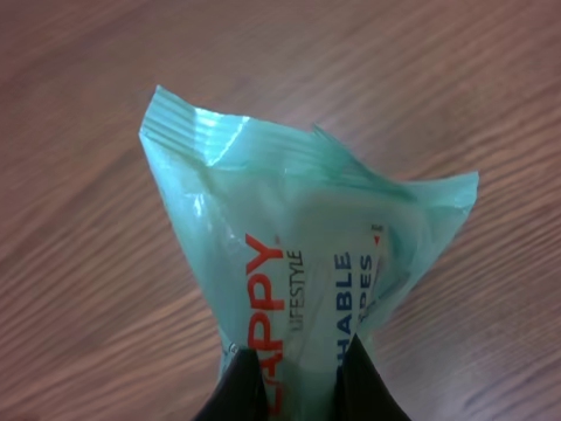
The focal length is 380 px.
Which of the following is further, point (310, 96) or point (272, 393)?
point (310, 96)

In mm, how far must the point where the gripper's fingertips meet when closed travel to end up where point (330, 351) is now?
22

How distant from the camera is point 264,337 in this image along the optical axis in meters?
0.077

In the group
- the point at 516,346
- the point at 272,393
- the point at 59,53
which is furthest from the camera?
the point at 59,53

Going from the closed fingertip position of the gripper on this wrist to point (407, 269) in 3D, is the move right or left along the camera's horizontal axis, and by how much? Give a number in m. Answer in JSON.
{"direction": "right", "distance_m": 0.086}

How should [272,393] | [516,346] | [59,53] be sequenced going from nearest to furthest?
[272,393]
[516,346]
[59,53]

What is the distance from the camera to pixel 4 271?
0.314 m

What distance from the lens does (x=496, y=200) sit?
263mm

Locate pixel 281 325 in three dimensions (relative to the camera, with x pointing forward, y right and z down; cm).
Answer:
(7.7, 0.0, 2.3)

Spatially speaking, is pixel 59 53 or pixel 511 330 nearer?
pixel 511 330

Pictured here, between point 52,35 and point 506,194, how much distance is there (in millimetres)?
366

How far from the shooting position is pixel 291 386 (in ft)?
0.214

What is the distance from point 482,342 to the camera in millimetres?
266

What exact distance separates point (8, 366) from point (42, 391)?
0.112 feet

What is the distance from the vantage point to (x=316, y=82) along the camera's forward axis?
0.278 metres

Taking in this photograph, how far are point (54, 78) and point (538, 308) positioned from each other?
404 millimetres

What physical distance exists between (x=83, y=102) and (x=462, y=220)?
0.301 metres

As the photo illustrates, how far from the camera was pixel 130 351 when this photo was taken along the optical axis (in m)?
0.302

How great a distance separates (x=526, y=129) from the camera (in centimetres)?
25.9

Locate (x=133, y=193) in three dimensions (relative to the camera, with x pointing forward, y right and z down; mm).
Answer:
(298, -112, -13)

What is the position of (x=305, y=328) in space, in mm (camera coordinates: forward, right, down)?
(77, 5, 24)

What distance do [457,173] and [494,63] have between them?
3.27 inches

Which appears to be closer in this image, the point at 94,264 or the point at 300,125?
the point at 300,125

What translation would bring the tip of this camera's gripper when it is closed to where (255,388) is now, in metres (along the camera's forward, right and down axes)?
(-0.030, -0.009, -0.004)

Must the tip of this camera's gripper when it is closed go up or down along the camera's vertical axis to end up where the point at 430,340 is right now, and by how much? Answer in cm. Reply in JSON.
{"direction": "down", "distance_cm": 6.1}

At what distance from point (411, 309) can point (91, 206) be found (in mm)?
256

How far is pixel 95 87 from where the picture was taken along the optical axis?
0.300 m
